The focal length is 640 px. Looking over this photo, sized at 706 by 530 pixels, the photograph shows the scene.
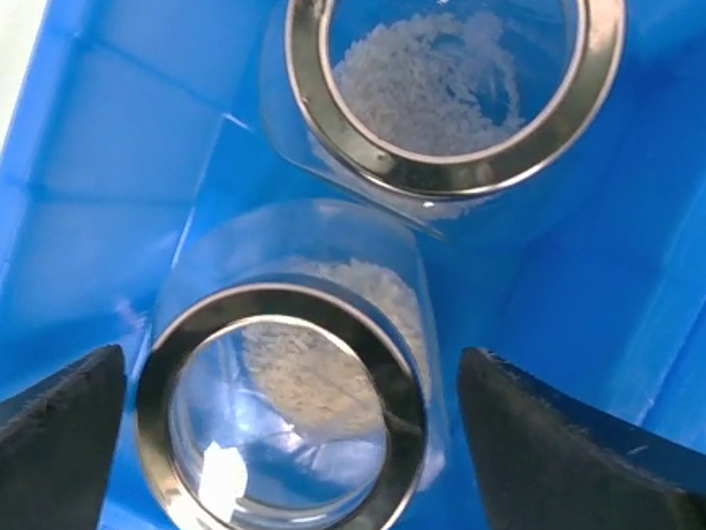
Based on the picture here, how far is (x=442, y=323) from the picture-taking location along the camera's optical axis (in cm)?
24.1

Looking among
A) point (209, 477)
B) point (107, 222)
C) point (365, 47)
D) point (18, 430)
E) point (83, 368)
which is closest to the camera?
point (18, 430)

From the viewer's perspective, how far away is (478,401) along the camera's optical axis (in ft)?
0.448

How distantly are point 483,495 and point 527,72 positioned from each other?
150 mm

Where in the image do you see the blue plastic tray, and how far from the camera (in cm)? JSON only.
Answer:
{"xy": [94, 104], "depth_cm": 14.9}

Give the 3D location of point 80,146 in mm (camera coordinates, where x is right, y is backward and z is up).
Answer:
(-67, -151, 29)

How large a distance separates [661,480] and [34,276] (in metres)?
0.141

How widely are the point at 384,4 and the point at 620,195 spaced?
114 mm

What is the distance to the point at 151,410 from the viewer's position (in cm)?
13.9

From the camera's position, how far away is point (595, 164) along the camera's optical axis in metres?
0.194

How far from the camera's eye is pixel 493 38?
227 millimetres

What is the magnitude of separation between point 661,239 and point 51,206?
0.446ft

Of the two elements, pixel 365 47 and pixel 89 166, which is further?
pixel 365 47

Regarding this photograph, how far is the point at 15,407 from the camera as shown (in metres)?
0.098

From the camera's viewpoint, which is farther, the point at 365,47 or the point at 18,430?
the point at 365,47

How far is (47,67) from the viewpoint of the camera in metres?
0.134

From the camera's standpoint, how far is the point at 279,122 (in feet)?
0.767

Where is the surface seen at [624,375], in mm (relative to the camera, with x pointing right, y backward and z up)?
(53, -129, -22)
